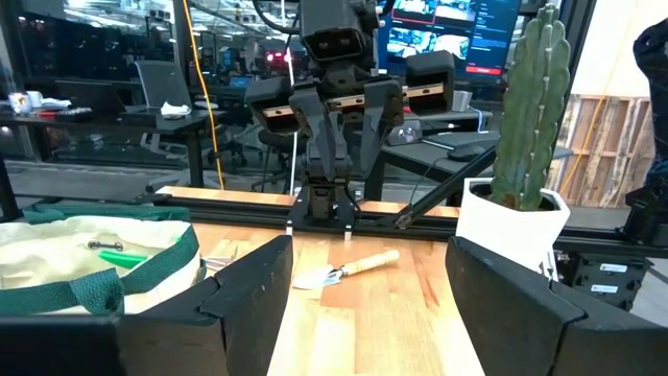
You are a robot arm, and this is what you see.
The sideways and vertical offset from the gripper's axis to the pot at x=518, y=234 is 22.6 centimeters to the right and 14.8 centimeters down.
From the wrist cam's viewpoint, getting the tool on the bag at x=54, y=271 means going down.
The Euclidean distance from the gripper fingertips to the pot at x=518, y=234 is 40.2 centimeters.
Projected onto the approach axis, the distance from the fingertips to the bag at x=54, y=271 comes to 12.4 centimeters.
